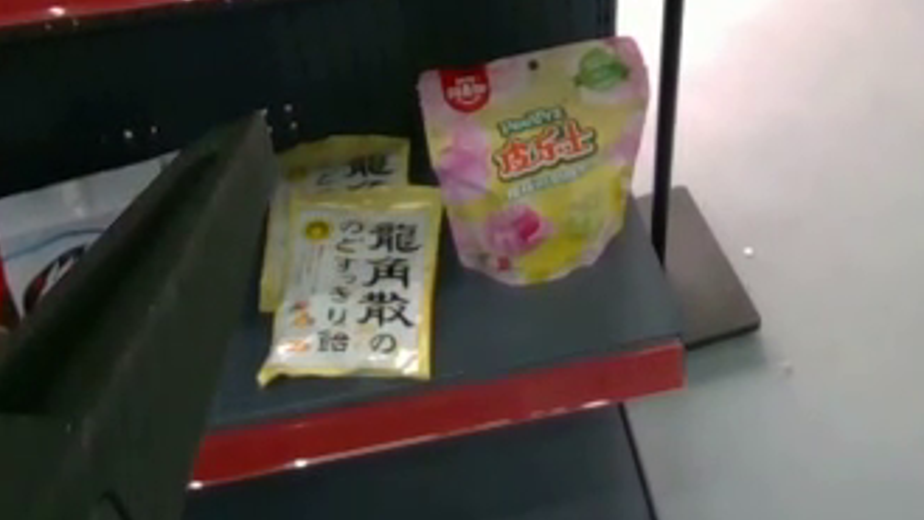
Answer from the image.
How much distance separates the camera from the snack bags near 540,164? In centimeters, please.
About 71.7 centimeters.

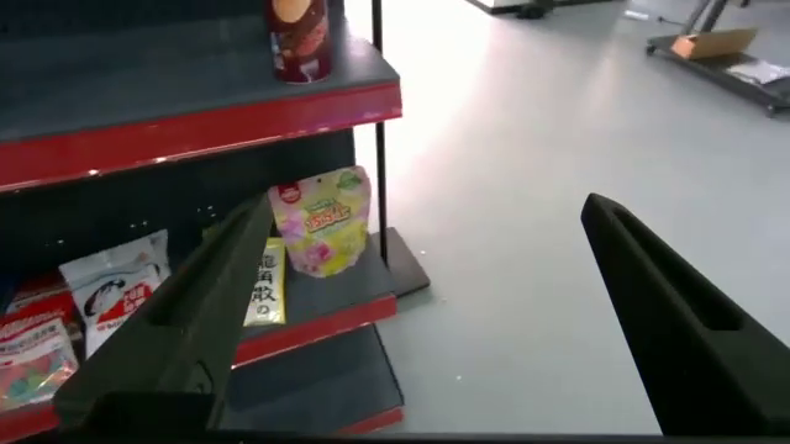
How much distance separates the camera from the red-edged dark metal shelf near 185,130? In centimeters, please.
About 39.6 centimeters.

